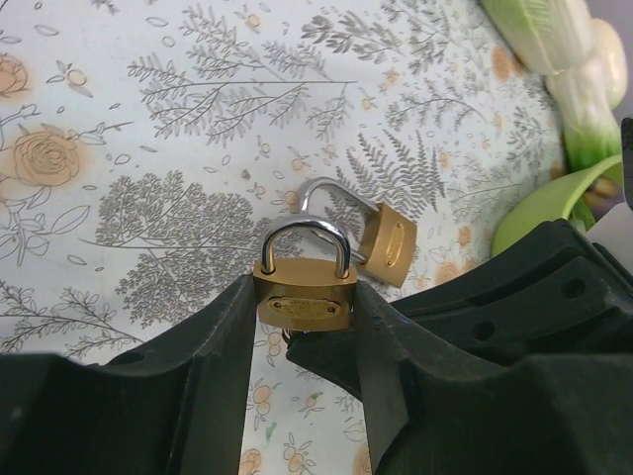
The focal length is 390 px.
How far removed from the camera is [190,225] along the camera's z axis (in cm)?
22.7

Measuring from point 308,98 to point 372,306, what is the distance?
0.206 m

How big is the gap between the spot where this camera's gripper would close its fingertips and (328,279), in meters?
0.015

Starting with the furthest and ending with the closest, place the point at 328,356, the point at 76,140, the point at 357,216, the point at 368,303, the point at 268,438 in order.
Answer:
the point at 357,216 > the point at 268,438 > the point at 76,140 > the point at 328,356 > the point at 368,303

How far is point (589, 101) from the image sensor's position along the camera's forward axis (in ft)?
1.574

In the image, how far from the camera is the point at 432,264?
1.184ft

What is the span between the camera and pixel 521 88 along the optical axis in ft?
1.527

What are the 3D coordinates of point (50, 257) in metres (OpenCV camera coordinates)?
(-0.125, 0.008, 0.186)

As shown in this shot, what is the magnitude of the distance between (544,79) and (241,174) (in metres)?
0.453

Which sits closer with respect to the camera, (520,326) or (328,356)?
(520,326)

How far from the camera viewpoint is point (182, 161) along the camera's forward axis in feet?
0.735

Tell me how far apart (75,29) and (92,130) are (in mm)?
50

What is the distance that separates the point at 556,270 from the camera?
0.477ft

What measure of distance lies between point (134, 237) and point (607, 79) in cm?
62.6

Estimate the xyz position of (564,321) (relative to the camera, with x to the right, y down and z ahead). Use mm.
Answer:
(83, 26, 124)

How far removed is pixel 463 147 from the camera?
1.284 feet

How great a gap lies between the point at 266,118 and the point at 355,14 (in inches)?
5.01

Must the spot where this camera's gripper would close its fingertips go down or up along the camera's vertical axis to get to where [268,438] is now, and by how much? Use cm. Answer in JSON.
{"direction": "down", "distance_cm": 11.4}

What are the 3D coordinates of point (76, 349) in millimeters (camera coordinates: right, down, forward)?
(-116, 54, 192)

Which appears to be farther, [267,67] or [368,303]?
[267,67]

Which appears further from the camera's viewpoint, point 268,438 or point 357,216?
point 357,216

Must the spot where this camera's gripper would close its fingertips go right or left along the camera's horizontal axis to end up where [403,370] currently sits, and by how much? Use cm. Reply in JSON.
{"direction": "right", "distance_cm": 1.8}

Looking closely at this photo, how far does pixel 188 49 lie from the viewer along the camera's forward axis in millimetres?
226

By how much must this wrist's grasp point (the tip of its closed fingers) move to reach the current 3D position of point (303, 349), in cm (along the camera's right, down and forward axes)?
(-0.1, 2.9, 2.0)

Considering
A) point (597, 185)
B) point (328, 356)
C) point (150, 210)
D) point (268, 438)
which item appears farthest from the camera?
point (597, 185)

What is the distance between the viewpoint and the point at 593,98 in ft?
1.565

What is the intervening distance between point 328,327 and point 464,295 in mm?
58
